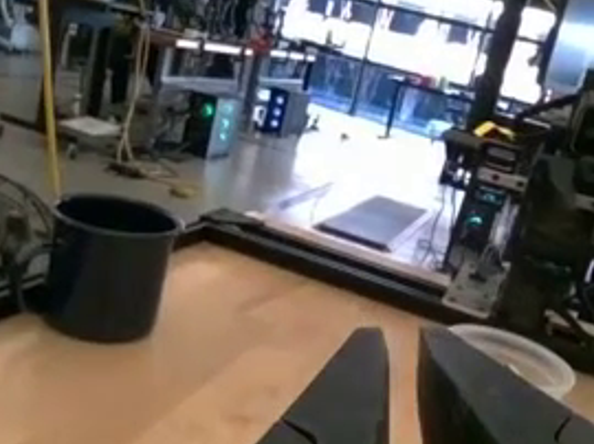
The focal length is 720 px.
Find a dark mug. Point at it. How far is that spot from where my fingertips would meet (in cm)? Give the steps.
Where the fingertips would meet: pixel (397, 349), depth ≈ 11.0 cm
Dark mug: pixel (108, 251), depth ≈ 51.4 cm
Forward = object depth − fingertip depth = 51.4 − 11.0 = 40.4 cm
Right of the fingertips ≈ -17.1 cm
Down from the fingertips ≈ 0.0 cm
Total distance = √(forward² + right² + down²) = √(40.4² + (-17.1)² + 0.0²) = 43.9 cm
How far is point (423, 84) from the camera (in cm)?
520.8
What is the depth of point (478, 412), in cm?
7.7
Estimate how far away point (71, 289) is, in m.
0.525
